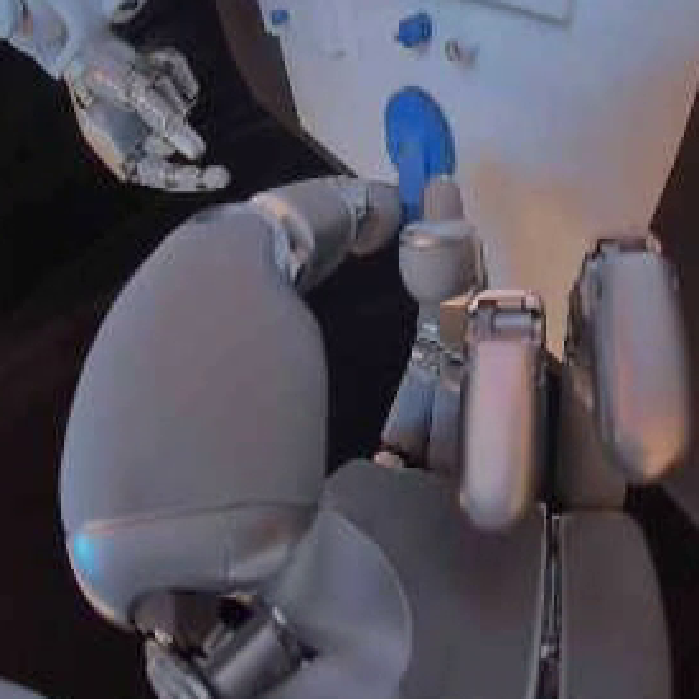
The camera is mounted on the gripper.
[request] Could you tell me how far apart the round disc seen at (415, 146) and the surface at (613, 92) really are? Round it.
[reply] roughly 0.13 m
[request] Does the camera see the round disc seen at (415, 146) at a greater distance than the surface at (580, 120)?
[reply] yes
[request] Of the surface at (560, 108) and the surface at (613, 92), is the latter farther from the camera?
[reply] no
